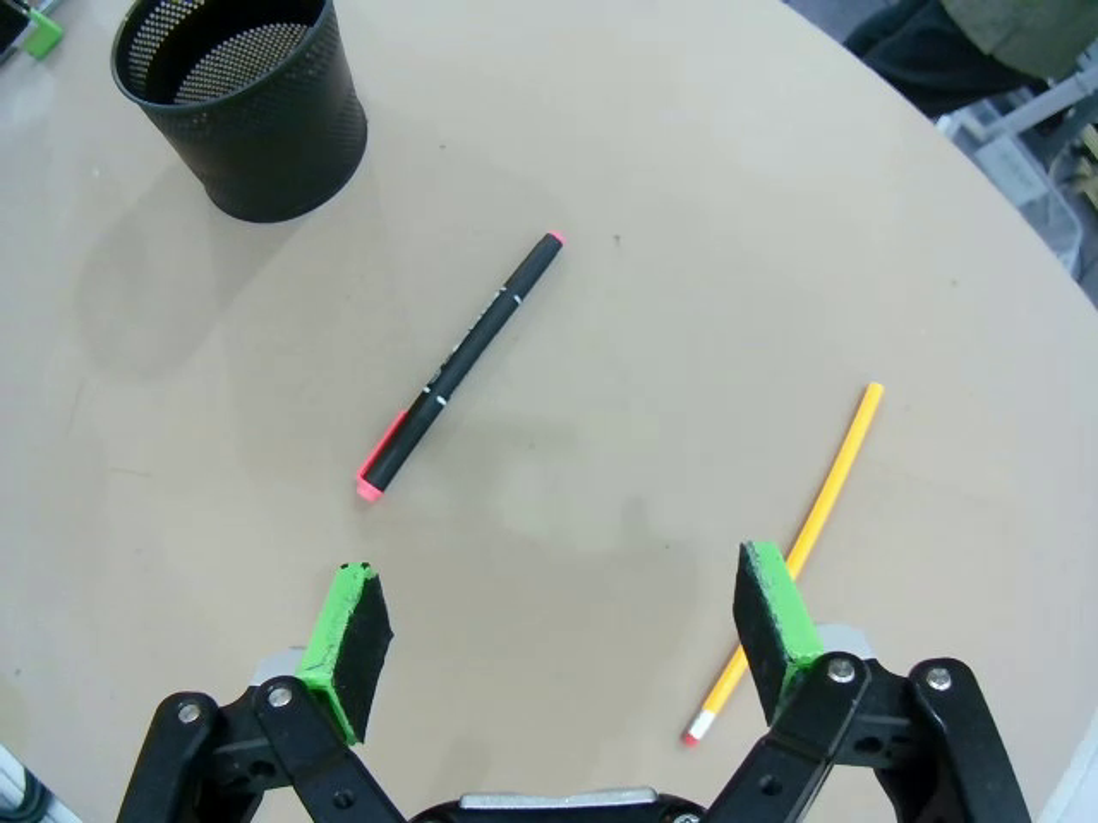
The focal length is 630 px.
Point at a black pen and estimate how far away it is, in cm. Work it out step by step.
Position in the image: (414, 420)
Edges: (360, 495), (551, 233)
Apparent size = sqrt((551 - 360)**2 + (495 - 233)**2) = 324 px
Actual size ~ 13.0 cm
Depth = focal length * actual size / apparent size = 630 * 13.0 / 324 = 25.3 cm
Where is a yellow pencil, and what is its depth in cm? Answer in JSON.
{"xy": [726, 684], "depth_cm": 24.5}
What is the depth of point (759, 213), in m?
0.272
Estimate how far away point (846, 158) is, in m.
0.283
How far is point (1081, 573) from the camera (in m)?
0.287
